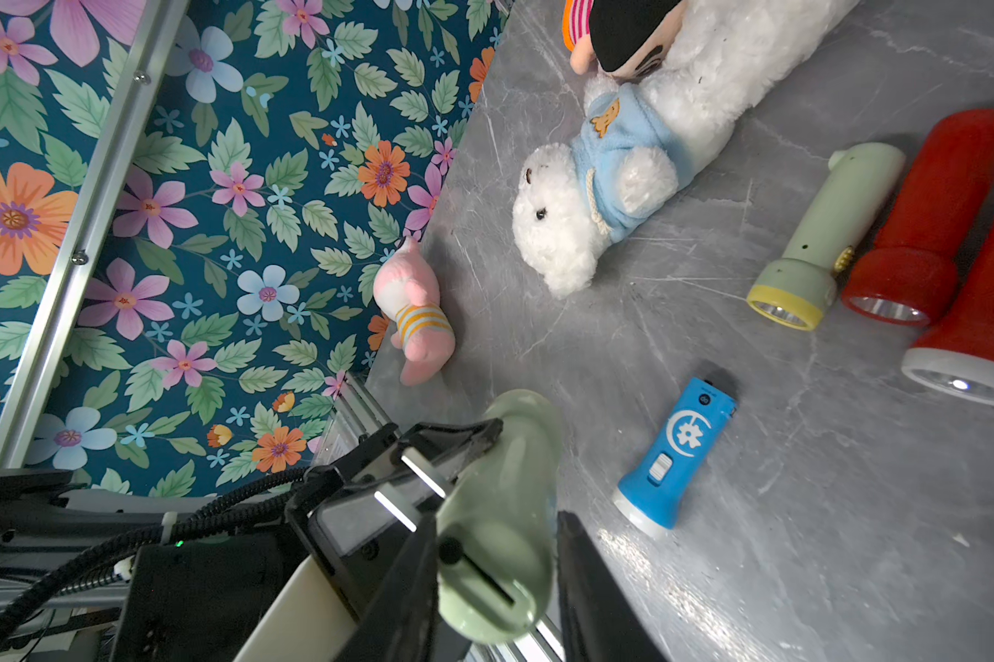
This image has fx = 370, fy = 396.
To bring the fingertips to the white bear at pixel <657, 127>, the gripper must move 127 mm to the right, 85 mm up and 258 mm forward.
The left/right gap between the gripper fingers and the blue flashlight at pixel <646, 497> measures 116 mm to the right.
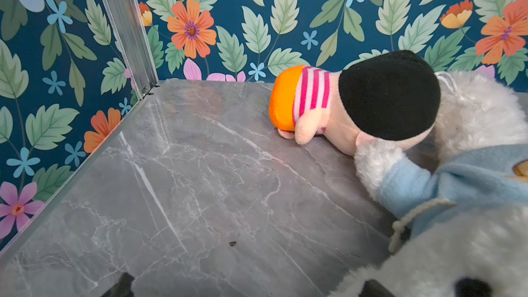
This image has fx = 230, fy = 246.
To bring the fingertips to the white plush toy at pixel <495, 274>, the gripper must move 88 mm to the right, 16 mm up and 5 mm back.
The left/right gap between the gripper fingers and the blue shirt at pixel <527, 173> measures 149 mm to the right.
